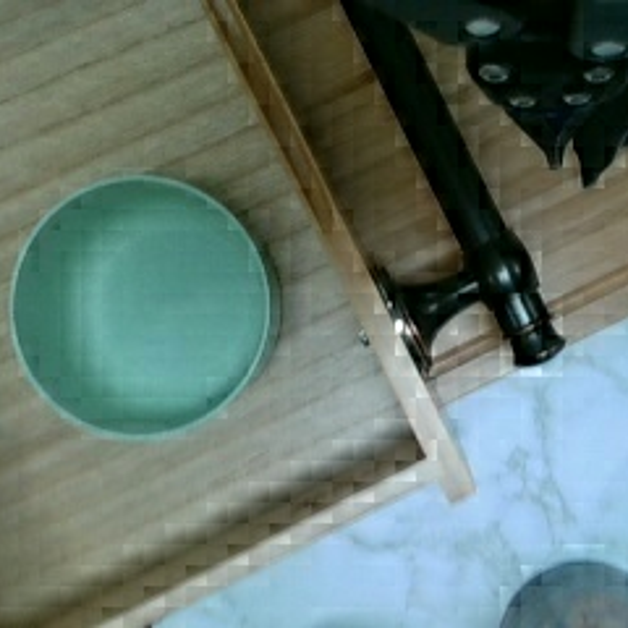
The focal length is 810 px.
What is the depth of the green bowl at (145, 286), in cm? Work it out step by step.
Real span ≈ 11.8 cm
Edge pixels: (42, 394), (236, 222)
Span in pixels = sqrt((236 - 42)^2 + (394 - 222)^2) = 259 px
Distance from the camera = focal length * real span / span in pixels = 810 * 11.8 / 259 = 36.9 cm
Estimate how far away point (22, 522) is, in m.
0.407
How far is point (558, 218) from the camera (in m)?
0.415
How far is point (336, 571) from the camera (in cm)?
43.0
